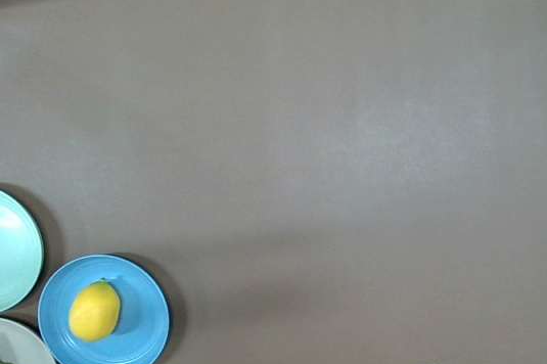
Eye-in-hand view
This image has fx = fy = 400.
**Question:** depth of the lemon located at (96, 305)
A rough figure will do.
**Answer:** 56 centimeters from the camera.

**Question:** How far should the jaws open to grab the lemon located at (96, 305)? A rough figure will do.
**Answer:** 6 centimeters, roughly.

